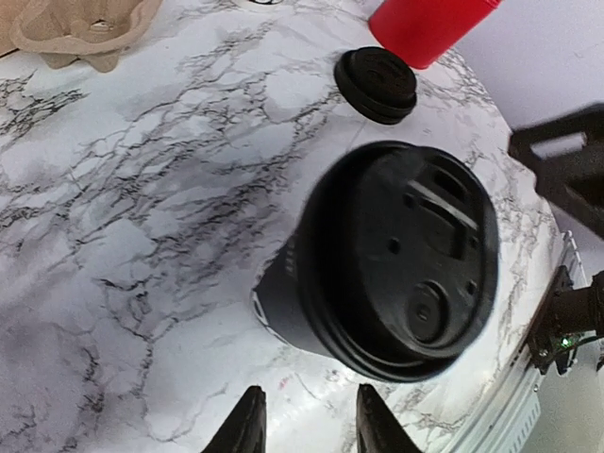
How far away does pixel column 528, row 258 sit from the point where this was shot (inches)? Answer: The camera is 14.0 inches from pixel column 528, row 258.
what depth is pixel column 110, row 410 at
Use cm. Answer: Its depth is about 13.5 centimeters.
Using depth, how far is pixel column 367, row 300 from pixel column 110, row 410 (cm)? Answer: 15.8 centimeters
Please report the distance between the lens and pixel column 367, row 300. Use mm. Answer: I'd say 82 millimeters.
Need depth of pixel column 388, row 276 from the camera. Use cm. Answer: Around 8.6 centimeters.
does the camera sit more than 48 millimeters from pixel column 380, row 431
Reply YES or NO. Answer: YES
